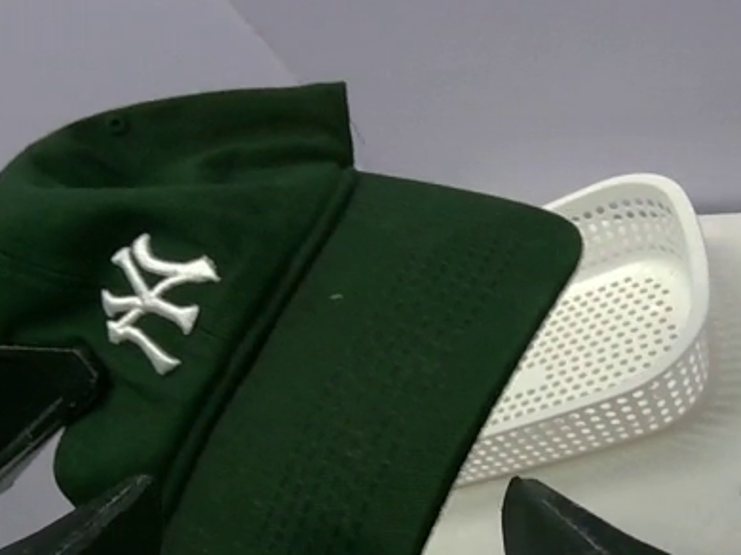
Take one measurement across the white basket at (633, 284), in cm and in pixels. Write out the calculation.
Actual span ≈ 23.1 cm
Edges: (573, 456), (664, 179)
Span in pixels = √((664 − 573)² + (456 − 179)²) = 292 px
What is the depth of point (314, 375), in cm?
18.3
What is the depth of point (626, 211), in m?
0.646
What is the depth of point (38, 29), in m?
0.684
